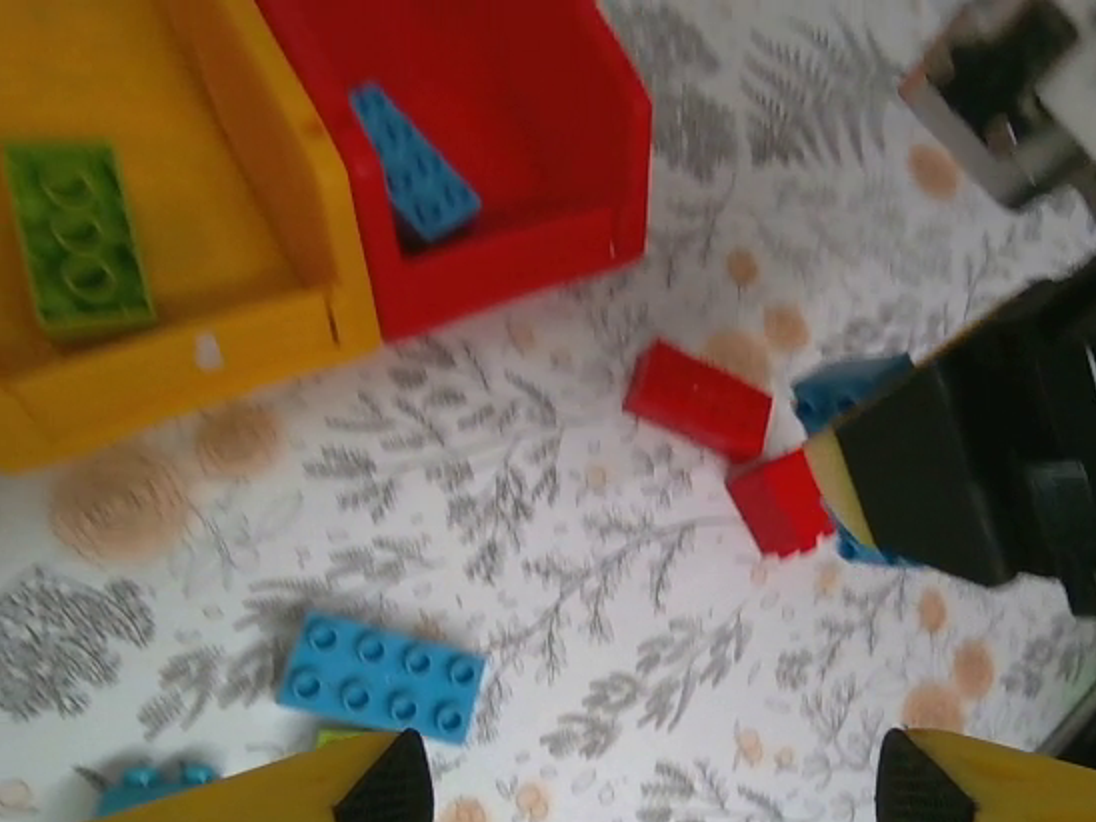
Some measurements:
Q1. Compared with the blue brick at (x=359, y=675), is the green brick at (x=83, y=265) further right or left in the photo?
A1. Left.

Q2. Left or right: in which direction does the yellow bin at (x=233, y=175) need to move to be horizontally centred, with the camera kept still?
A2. Right.

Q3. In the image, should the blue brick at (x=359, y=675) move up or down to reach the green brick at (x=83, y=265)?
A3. Up.

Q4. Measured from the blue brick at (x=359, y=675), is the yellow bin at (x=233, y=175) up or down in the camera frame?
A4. Up.

